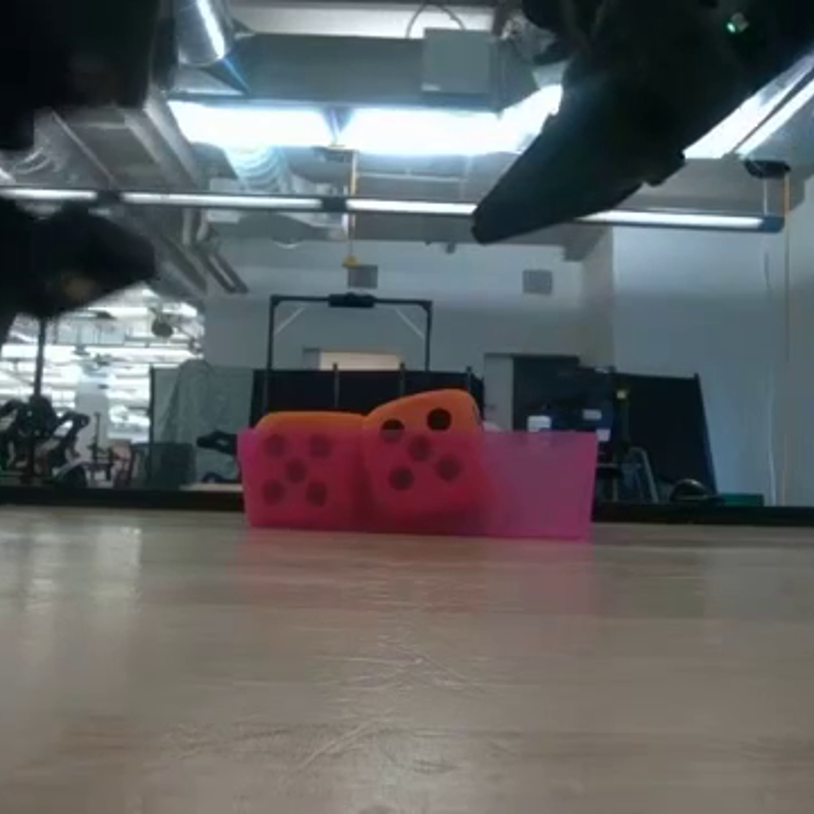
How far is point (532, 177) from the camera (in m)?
0.321
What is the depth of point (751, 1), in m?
0.316
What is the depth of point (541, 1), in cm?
35.1
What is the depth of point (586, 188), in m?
0.315
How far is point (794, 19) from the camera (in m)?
0.319
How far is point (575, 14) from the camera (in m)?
0.343
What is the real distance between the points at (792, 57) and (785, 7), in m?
0.024
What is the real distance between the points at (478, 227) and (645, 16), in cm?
13.9
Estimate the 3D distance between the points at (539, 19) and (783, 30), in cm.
11.3
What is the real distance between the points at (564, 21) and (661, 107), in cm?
9.5
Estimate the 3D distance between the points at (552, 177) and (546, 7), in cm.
9.9
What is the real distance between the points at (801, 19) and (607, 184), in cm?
11.4
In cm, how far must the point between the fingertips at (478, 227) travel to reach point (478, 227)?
2.3
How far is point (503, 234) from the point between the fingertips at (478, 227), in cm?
2.7
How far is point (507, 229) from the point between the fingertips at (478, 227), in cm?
2.8
